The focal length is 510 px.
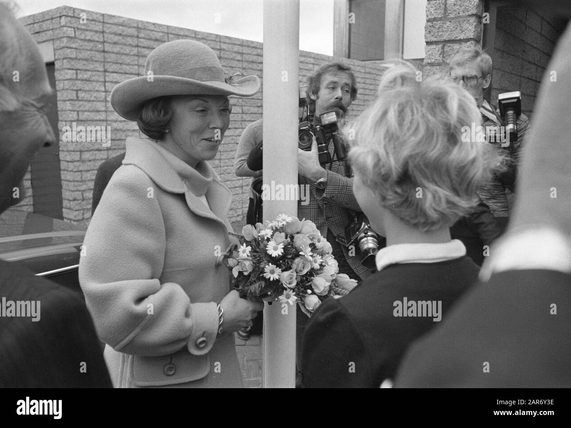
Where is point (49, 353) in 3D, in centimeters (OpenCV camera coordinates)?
(-42, 25, 90)

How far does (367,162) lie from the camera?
3.69 ft

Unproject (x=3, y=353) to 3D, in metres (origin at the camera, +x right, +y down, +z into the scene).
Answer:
(-0.48, 0.23, 0.86)

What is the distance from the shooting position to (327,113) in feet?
7.34

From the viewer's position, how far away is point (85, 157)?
394 cm

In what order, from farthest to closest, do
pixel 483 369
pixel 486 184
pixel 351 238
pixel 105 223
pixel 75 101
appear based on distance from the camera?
pixel 75 101 > pixel 351 238 > pixel 486 184 > pixel 105 223 > pixel 483 369

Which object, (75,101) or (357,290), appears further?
(75,101)

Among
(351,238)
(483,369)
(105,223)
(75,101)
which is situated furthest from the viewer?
(75,101)

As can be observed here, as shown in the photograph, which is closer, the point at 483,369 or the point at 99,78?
the point at 483,369

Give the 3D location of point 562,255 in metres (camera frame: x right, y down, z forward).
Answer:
(0.19, 0.03, 0.34)

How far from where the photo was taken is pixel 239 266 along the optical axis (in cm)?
150

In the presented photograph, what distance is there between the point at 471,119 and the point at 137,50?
3580mm

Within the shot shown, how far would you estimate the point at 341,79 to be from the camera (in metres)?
2.40

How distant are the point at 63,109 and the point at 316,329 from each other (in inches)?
135

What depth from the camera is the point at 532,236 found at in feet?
1.12

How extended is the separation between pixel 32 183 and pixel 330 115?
2.42m

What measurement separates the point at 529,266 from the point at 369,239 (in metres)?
1.66

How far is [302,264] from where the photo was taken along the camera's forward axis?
1494 millimetres

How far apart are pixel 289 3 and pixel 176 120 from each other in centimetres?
52

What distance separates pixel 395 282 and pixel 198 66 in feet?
3.02

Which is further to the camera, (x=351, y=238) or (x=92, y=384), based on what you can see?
(x=351, y=238)

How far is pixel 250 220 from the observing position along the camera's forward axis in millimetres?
2381

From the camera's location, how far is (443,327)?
1.23 ft
